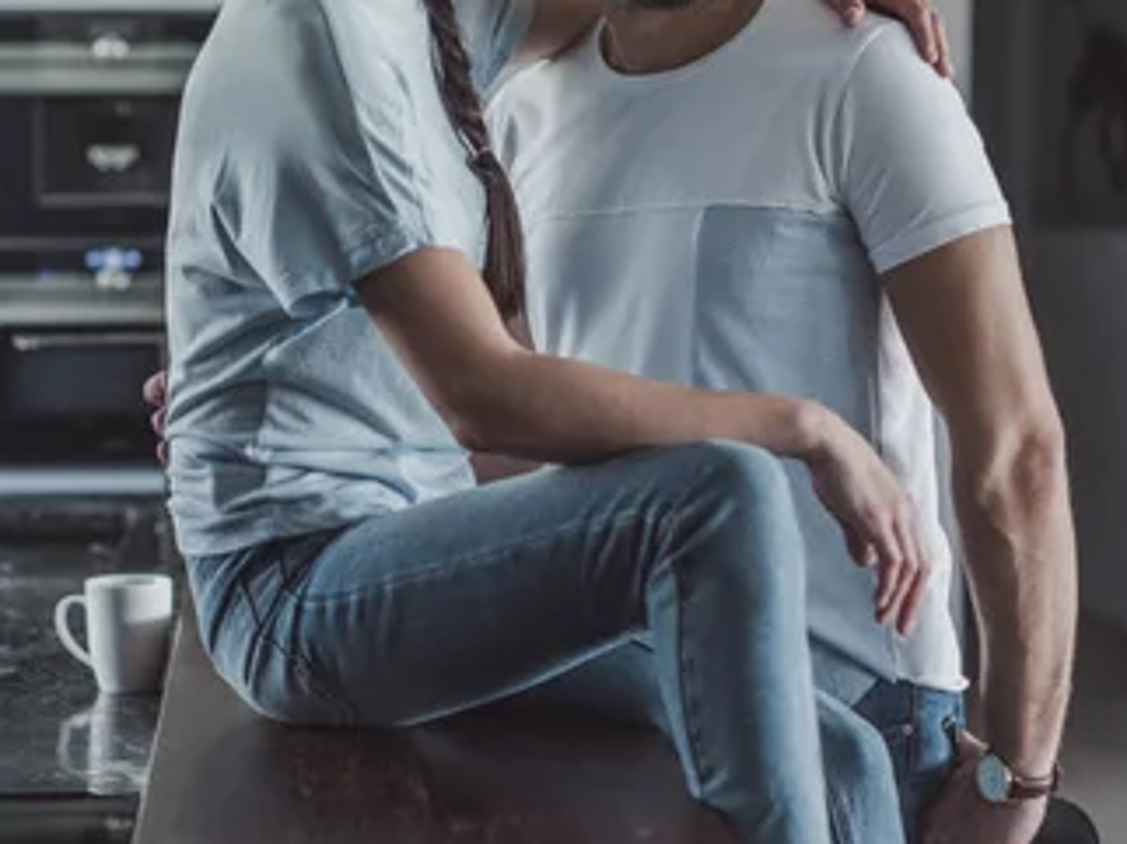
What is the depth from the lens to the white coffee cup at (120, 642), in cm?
245.9
